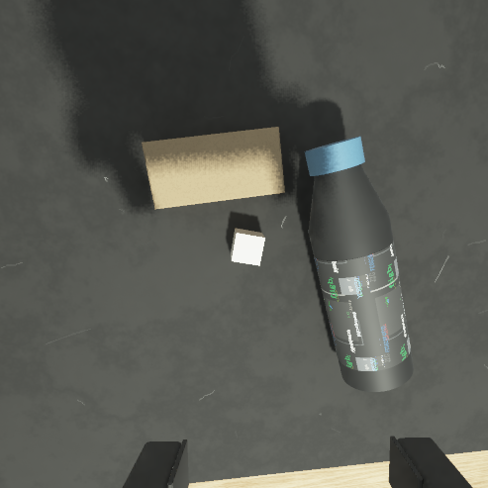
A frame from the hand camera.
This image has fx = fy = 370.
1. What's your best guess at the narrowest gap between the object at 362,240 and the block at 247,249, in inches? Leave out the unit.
1.0
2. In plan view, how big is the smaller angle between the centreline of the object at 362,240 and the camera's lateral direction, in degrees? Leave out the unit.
74
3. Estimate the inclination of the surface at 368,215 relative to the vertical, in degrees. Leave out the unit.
65
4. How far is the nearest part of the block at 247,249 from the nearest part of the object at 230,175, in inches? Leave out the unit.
0.8
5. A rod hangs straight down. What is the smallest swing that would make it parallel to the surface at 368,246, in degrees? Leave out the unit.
86
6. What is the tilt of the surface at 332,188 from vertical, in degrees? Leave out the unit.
51
